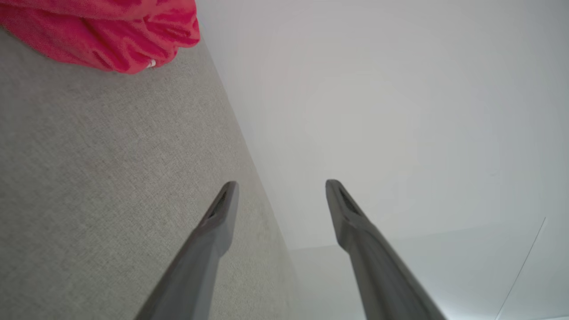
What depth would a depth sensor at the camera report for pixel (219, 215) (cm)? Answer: ~8.0 centimetres
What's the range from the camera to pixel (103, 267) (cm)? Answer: ~14.3 centimetres
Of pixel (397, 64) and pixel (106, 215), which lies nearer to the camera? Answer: pixel (106, 215)
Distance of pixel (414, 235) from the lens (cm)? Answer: ~80.0 centimetres
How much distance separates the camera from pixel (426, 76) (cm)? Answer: ~51.1 centimetres
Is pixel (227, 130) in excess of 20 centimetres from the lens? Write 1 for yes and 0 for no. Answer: 1
